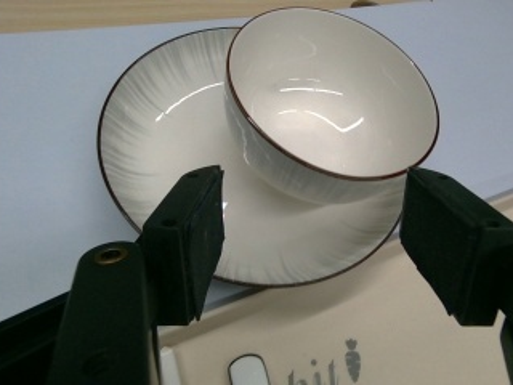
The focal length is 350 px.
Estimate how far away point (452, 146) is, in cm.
27.8
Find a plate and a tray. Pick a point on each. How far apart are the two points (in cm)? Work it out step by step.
Plate: at (295, 241), depth ~ 20.2 cm
Tray: at (369, 315), depth ~ 19.5 cm
Offset in the image plane ~ 5.8 cm
Depth offset = 20.2 - 19.5 = 0.7 cm
Total distance = sqrt(offset in the image plane**2 + depth offset**2) = sqrt(5.8**2 + 0.7**2) = 5.8 cm
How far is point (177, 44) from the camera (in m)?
0.225
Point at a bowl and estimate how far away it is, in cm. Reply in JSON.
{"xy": [331, 103], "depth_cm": 22.9}
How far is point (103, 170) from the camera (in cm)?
17.0
